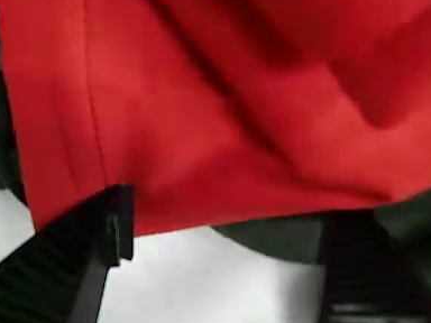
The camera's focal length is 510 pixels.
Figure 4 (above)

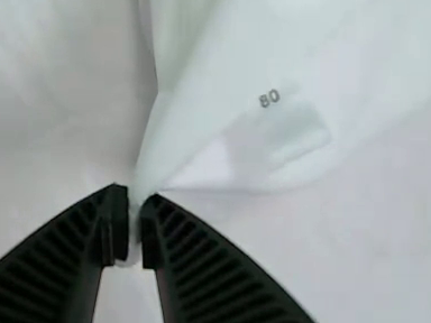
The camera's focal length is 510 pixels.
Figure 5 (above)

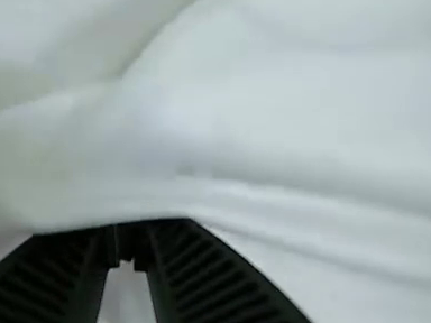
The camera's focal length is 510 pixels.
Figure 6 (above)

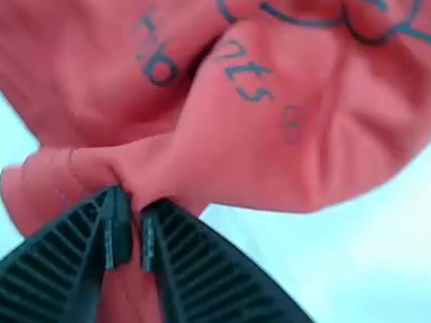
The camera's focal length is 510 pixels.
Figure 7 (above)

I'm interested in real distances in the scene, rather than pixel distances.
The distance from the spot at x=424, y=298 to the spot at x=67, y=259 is 0.168 metres.
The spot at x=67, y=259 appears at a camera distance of 0.102 metres.
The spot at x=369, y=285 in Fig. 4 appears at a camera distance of 0.096 metres.
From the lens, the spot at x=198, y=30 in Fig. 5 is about 0.159 metres away.
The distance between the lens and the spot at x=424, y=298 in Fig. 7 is 0.221 metres.
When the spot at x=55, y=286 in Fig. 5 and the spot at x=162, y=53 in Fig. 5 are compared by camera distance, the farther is the spot at x=162, y=53 in Fig. 5.
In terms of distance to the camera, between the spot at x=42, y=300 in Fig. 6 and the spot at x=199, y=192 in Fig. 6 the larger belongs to the spot at x=199, y=192 in Fig. 6.
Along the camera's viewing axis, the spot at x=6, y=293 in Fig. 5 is 0.088 metres out.
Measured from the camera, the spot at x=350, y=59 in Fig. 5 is 0.163 metres away.
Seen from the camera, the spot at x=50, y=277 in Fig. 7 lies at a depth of 0.096 metres.
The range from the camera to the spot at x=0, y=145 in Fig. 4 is 0.129 metres.
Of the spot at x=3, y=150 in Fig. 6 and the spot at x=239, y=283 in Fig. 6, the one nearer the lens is the spot at x=239, y=283 in Fig. 6.
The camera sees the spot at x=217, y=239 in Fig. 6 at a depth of 0.120 metres.
